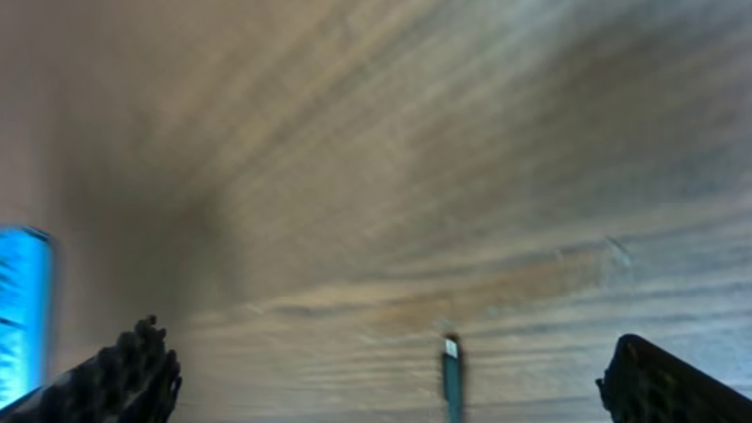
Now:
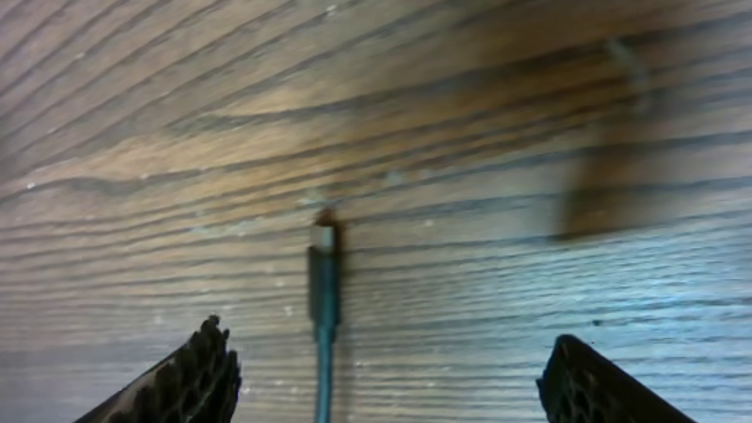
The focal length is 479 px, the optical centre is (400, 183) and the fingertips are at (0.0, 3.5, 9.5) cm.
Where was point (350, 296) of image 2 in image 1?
[467, 383]
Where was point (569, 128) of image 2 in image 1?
[590, 285]
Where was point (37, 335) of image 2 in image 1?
[244, 408]
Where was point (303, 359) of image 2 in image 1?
out of view
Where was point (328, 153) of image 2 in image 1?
[450, 295]
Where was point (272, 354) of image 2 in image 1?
out of view
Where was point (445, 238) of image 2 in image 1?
[525, 347]
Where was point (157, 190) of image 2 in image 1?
[341, 315]
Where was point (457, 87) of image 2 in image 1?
[525, 261]
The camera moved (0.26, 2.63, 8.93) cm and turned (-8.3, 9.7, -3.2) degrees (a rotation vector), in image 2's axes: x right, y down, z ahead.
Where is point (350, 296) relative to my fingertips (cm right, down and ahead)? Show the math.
In image 1: (467, 383)
Lens distortion: small
With the camera's turn undone = (467, 383) rotated by (8.3, -9.7, 3.2) degrees = (375, 305)
Parallax in x = 375 - 350 = 25 px
Pixels from centre = 375 - 400 = -25 px
Depth = (focal length * move right - pixels from centre * move ahead) / parallax = (479 * 0.26 - (-25) * 8.93) / 25 = (124.54 - (-223.25)) / 25 = 347.79 / 25 = 13.9 cm
Right of the camera = (x - centre x) * depth / focal length = (350 - 400) * 13.9 / 479 = -1.5 cm
Down from the camera = (y - centre y) * depth / focal length = (296 - 183) * 13.9 / 479 = 3.3 cm
From the fingertips = (right, down, depth) - fingertips = (-1.5, 3.3, 13.9) - (0.0, 3.5, 9.5) = (-1.5, -0.2, 4.4) cm
If I closed now, would that point be between the fingertips? no
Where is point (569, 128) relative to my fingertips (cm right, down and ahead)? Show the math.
In image 1: (590, 285)
Lens distortion: small
With the camera's turn undone = (590, 285) rotated by (8.3, -9.7, 3.2) degrees = (495, 218)
Parallax in y = 218 - 128 = 90 px
Pixels from centre = 218 - 183 = 35 px
Depth = (focal length * move down - pixels from centre * move ahead) / parallax = (479 * 2.63 - 35 * 8.93) / 90 = (1259.77 - 312.55) / 90 = 947.22 / 90 = 10.5 cm
Right of the camera = (x - centre x) * depth / focal length = (569 - 400) * 10.5 / 479 = 3.7 cm
Down from the camera = (y - centre y) * depth / focal length = (128 - 183) * 10.5 / 479 = -1.2 cm
From the fingertips = (right, down, depth) - fingertips = (3.7, -1.2, 10.5) - (0.0, 3.5, 9.5) = (3.7, -4.7, 1.0) cm
If I closed now, would that point be between the fingertips? no
